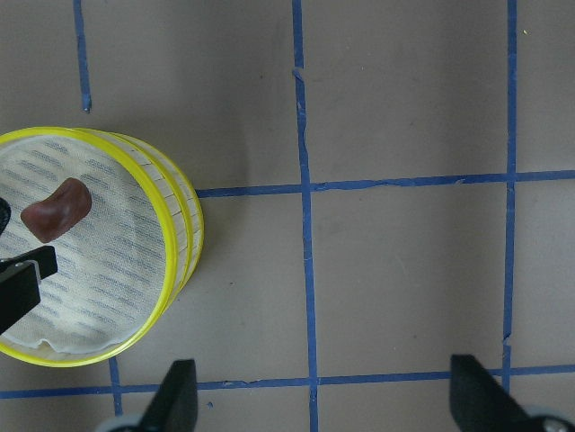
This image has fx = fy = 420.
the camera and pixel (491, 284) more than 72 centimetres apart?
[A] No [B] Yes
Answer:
[A] No
